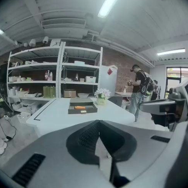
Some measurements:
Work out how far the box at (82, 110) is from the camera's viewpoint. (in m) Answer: roughly 0.439 m
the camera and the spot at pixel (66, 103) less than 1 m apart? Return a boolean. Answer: true
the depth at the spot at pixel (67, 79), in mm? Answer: roughly 1366 mm
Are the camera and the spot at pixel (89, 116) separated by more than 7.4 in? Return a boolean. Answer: true
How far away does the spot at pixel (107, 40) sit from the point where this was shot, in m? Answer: roughly 1.478 m
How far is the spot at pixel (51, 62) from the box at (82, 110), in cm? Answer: roughly 209.3 cm
